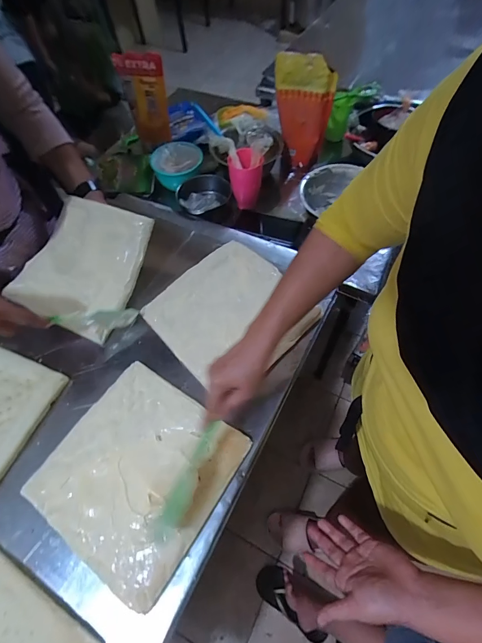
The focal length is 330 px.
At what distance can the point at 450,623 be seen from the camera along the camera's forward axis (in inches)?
12.08

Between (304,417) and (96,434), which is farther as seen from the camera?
(304,417)

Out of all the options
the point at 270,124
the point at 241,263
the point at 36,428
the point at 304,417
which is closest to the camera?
the point at 36,428

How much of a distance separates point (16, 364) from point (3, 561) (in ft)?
0.965

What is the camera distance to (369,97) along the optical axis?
37.87 inches

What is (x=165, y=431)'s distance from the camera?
50.9 cm

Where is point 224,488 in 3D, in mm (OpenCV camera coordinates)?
(-24, 240, 469)

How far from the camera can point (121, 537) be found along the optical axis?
0.438 m

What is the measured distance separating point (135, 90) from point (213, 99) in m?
0.535

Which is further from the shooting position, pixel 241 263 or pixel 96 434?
pixel 241 263

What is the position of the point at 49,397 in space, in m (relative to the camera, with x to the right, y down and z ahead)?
(-0.322, 0.128, 0.547)

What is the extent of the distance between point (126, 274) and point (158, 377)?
214mm

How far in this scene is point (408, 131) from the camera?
0.271 meters

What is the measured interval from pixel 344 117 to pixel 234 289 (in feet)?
2.257

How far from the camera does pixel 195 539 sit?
0.445 metres

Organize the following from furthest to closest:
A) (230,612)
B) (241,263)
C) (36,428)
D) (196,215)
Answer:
(230,612) > (196,215) > (241,263) > (36,428)

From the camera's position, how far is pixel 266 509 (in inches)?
44.21

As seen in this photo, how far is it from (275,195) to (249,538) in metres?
1.113

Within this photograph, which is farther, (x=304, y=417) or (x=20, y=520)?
(x=304, y=417)

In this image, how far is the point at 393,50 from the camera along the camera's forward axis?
119.6 cm

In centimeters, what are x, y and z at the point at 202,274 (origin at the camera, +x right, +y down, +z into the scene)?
(-7.5, -9.1, 63.4)

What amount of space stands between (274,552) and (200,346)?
88.6cm

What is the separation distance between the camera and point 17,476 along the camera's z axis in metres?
0.502
